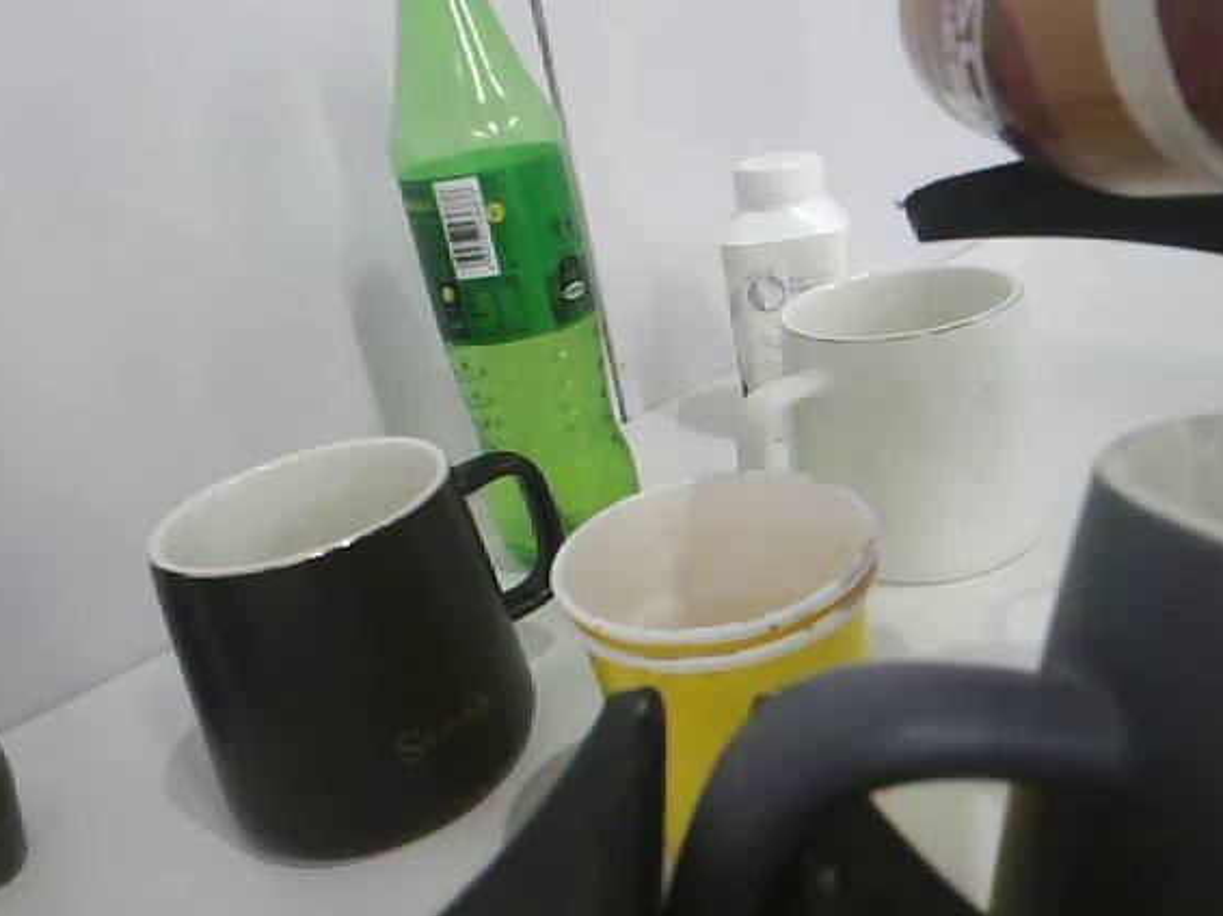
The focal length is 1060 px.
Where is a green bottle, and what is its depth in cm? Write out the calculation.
Location: (478, 139)
Edges: (427, 278), (585, 242)
Size in pixels = √((585 - 427)² + (278 - 242)²) = 162 px
Real size ≈ 5.8 cm
Depth = focal length · real size / size in pixels = 1060 · 5.8 / 162 = 38.0 cm
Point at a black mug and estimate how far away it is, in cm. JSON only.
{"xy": [340, 614], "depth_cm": 26.1}
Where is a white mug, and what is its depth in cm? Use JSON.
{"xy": [906, 383], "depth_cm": 33.5}
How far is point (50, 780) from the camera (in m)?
0.347
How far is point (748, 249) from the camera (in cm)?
46.8
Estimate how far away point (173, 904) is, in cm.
28.2
